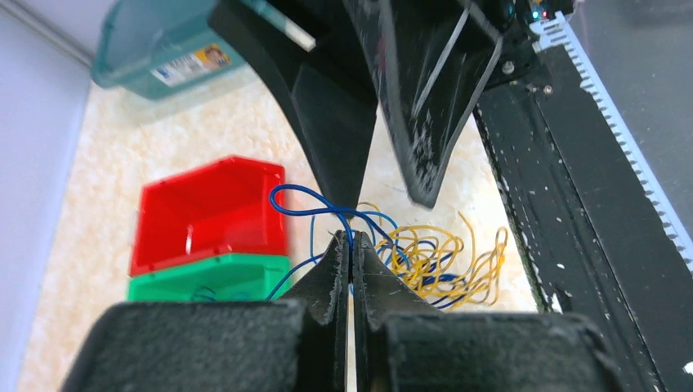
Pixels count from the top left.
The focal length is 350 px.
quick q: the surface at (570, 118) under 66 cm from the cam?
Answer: Yes.
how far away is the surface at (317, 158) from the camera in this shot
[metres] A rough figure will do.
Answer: 0.18
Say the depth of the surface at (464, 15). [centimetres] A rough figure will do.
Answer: 14
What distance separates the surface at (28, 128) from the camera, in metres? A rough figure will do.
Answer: 0.64
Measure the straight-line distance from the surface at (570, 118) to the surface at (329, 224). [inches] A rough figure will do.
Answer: 12
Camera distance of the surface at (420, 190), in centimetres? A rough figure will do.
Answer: 13
